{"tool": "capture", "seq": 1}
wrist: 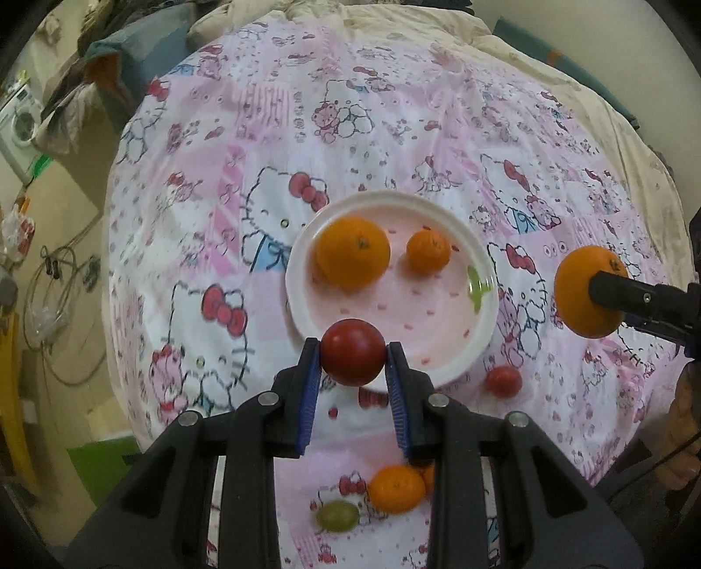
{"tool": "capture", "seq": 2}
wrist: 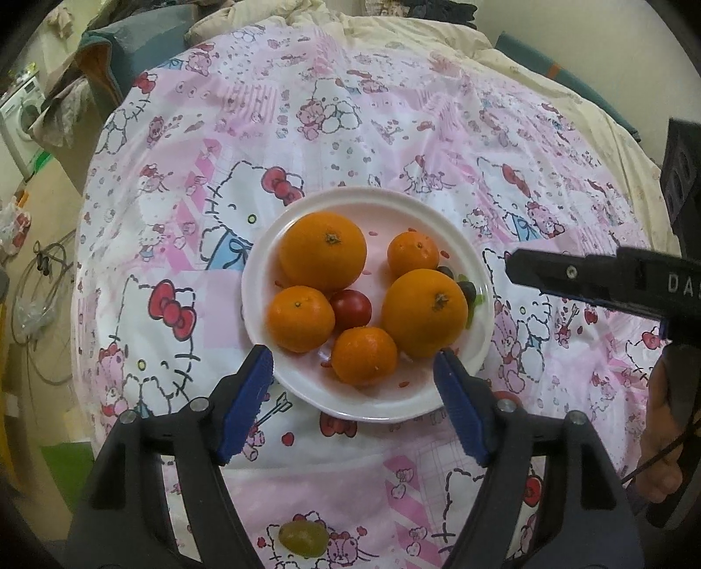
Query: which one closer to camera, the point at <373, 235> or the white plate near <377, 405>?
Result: The white plate near <377, 405>
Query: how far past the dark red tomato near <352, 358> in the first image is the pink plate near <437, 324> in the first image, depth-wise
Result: 140 mm
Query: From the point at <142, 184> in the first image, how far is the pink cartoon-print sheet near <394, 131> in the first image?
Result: 358 mm
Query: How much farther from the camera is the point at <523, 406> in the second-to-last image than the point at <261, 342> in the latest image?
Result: 48 mm
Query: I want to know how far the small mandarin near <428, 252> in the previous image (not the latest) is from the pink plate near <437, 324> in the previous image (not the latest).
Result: 69 mm
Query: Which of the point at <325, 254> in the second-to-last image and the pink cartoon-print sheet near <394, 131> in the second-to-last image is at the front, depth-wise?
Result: The point at <325, 254> in the second-to-last image
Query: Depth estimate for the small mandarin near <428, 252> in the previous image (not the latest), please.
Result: 244 mm
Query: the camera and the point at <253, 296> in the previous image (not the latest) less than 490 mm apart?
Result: Yes
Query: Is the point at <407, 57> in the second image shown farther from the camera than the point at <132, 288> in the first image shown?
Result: Yes
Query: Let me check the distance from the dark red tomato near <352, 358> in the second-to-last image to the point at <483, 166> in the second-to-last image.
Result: 358 mm
